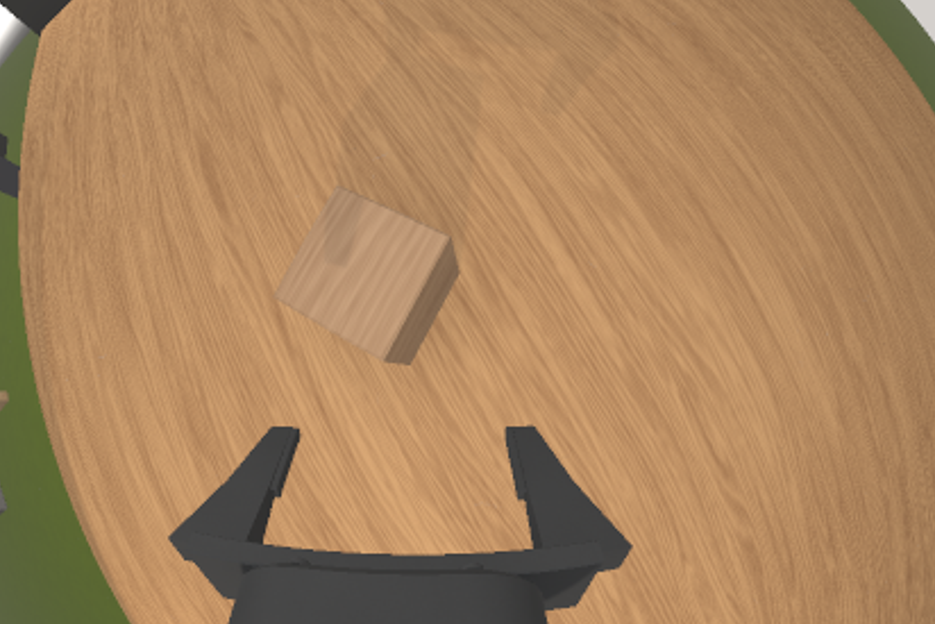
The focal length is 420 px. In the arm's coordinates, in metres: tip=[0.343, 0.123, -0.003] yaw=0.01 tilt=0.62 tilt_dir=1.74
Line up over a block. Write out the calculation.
Block: pixel (371, 275)
Spot straight below the gripper: (433, 409)
Error right in the image ≈ -0.016 m
Error up in the image ≈ 0.057 m
Image right, in the arm's axes = (cos(yaw), sin(yaw)) = (cos(0.01), sin(0.01)) = (1.000, 0.010)
Image up, in the arm's axes = (-sin(yaw), cos(yaw)) = (-0.010, 1.000)
Move = error right × image right + error up × image up = -0.016 × (1.000, 0.010) + 0.057 × (-0.010, 1.000) = (-0.017, 0.057) m
Target = tip + move = (0.343, 0.123) + (-0.017, 0.057) = (0.326, 0.180) m
Length of the move = √((-0.017)² + 0.057²) = 0.059 m
Lined up before the move (within 0.02 m)? 0.059 ≥ 0.02, so no
